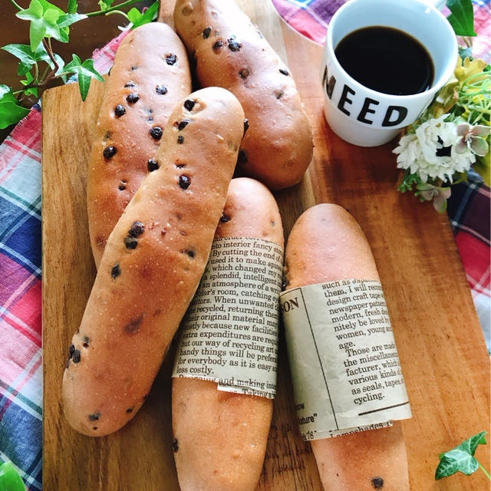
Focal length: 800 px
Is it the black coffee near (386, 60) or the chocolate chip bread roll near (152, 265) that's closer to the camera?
It's the chocolate chip bread roll.
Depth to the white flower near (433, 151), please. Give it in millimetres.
Around 510 mm.
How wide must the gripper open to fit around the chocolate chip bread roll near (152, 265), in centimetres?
Best guess: 5.6 cm.
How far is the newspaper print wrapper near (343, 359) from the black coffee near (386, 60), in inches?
Estimated: 7.8 in.
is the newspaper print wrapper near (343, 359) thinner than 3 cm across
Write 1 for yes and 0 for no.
0
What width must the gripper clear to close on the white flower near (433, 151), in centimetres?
Something like 5.2 cm.
